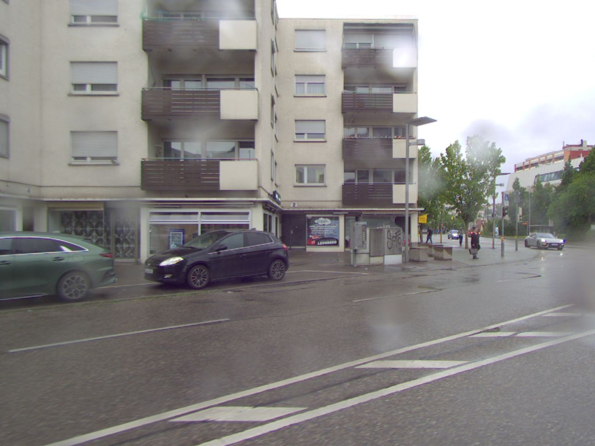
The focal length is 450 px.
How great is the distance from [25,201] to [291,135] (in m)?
15.3

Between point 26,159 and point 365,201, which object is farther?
point 365,201

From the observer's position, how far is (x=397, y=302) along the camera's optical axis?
348 inches

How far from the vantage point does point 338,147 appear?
28.8 meters

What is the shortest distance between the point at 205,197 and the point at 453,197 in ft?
84.7

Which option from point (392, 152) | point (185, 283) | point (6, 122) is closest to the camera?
point (185, 283)

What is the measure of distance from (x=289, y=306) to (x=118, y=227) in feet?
49.5

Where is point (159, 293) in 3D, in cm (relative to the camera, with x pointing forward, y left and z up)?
(1075, 323, -158)

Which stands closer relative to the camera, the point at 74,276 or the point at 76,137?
the point at 74,276

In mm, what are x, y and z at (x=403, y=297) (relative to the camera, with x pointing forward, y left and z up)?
(9252, -2195, -1470)

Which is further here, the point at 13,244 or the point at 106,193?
the point at 106,193

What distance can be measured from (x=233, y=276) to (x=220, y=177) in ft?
20.5

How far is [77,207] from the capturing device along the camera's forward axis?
20.0m

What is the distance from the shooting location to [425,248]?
24058 mm

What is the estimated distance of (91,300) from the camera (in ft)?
32.0

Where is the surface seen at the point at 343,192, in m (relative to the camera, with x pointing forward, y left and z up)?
(28.50, -2.92, 1.86)

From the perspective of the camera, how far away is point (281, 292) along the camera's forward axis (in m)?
10.3

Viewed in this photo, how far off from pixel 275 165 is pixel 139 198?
450 inches

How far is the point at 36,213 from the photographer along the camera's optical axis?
19142 millimetres

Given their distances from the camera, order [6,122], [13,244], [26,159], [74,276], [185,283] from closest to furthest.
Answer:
1. [13,244]
2. [74,276]
3. [185,283]
4. [6,122]
5. [26,159]

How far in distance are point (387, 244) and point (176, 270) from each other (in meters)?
10.2

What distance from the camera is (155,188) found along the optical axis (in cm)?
1910

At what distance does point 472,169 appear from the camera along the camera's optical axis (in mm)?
36229
